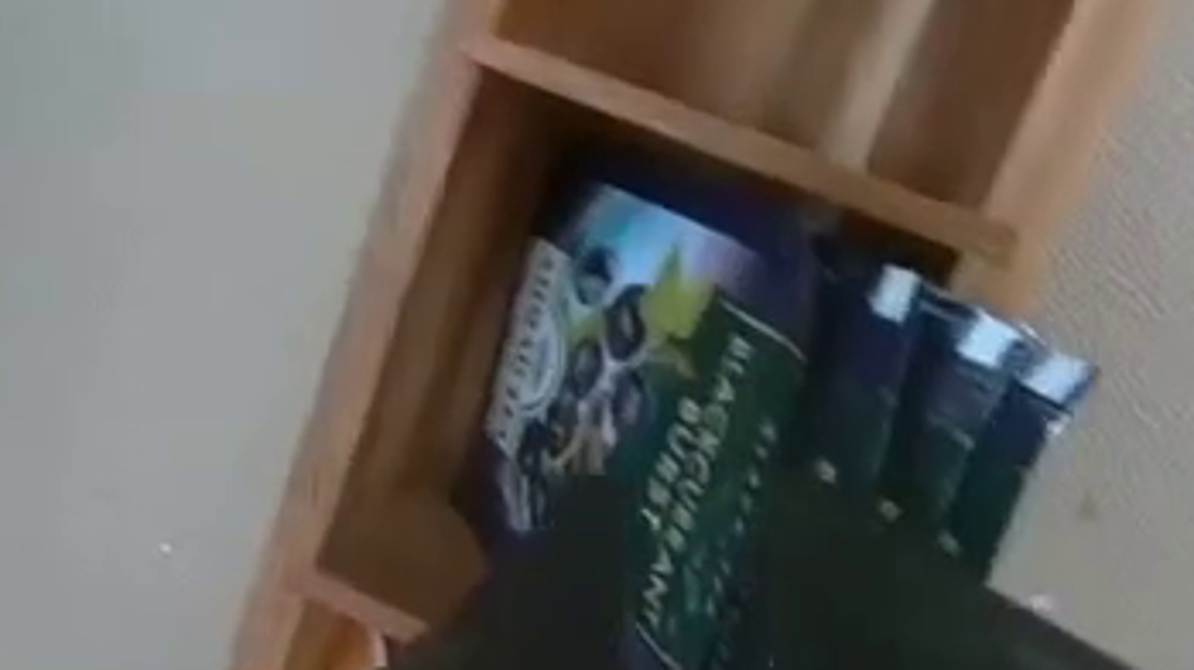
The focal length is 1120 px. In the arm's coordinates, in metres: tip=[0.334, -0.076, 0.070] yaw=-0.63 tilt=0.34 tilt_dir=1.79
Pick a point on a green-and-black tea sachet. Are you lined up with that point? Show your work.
Green-and-black tea sachet: pixel (644, 449)
Where the gripper would land: (737, 465)
Offset right in the picture ≈ -0.013 m
Offset up in the picture ≈ -0.001 m
Picture right, in the arm's axes = (cos(yaw), sin(yaw)) = (cos(-0.63), sin(-0.63)) = (0.808, -0.589)
Picture up, in the arm's axes = (-sin(yaw), cos(yaw)) = (0.589, 0.808)
Move = offset right × picture right + offset up × picture up = -0.013 × (0.808, -0.589) + (-0.001) × (0.589, 0.808) = (-0.011, 0.007) m
New position = tip + move = (0.334, -0.076) + (-0.011, 0.007) = (0.323, -0.069) m
Length of the move = √((-0.011)² + 0.007²) = 0.013 m
Lined up (within 0.02 m)? 0.013 < 0.02, so yes
